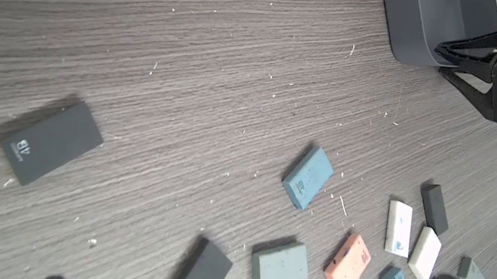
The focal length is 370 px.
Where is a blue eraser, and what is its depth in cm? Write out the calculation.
Pixel: (311, 174)
Edge pixels: (290, 198), (326, 157)
Size in the image = sqrt((326 - 290)^2 + (198 - 157)^2) = 55 px
Real size ≈ 4.6 cm
Distance = focal length * real size / size in the image = 370 * 4.6 / 55 = 30.9 cm
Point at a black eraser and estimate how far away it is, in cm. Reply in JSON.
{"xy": [56, 140], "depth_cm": 19.9}
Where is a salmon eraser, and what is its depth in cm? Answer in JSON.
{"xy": [344, 271], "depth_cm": 30.6}
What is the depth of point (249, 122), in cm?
28.2
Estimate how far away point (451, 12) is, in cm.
49.7
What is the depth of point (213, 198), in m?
0.256
